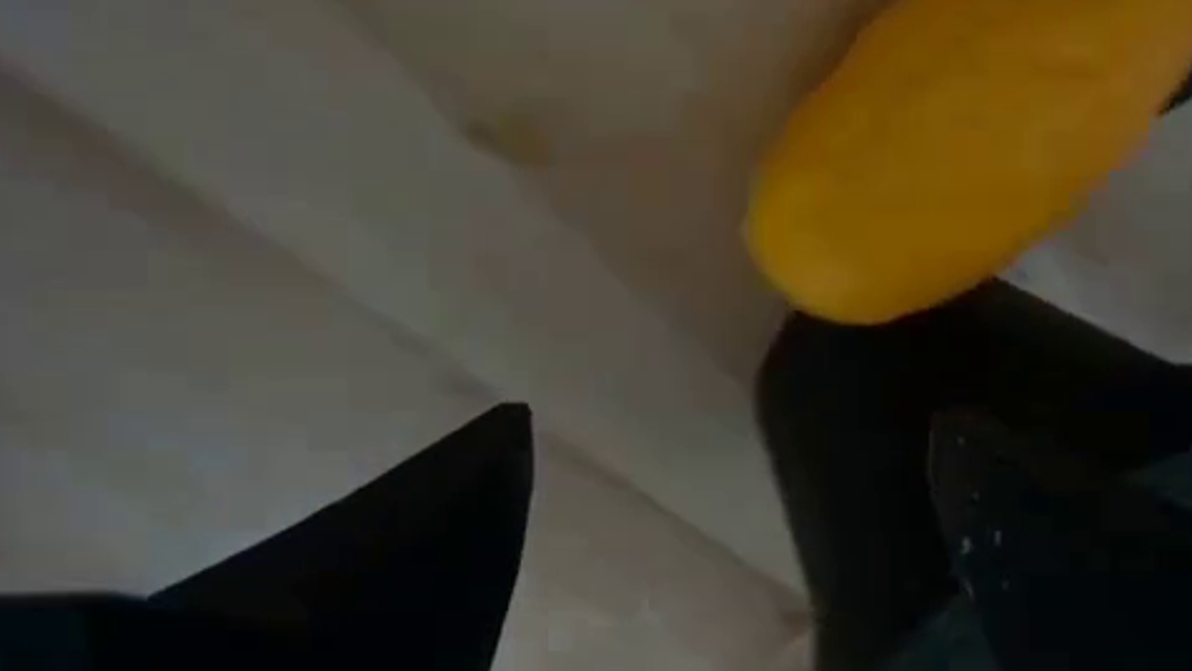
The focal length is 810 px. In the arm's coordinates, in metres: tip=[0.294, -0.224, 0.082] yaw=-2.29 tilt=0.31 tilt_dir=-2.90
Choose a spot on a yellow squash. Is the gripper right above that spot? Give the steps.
Yellow squash: pixel (987, 113)
Going straight down, the gripper lands at: (617, 199)
Gap right in the picture ≈ 0.062 m
Gap up in the picture ≈ 0.026 m
Picture right, in the arm's axes = (cos(yaw), sin(yaw)) = (cos(-2.29), sin(-2.29)) = (-0.659, -0.752)
Picture up, in the arm's axes = (-sin(yaw), cos(yaw)) = (0.752, -0.659)
Move = gap right × picture right + gap up × picture up = 0.062 × (-0.659, -0.752) + 0.026 × (0.752, -0.659) = (-0.021, -0.064) m
New position = tip + move = (0.294, -0.224) + (-0.021, -0.064) = (0.273, -0.288) m
Distance to move = √((-0.021)² + (-0.064)²) = 0.067 m
Lined up (within 0.02 m)? 0.067 ≥ 0.02, so no
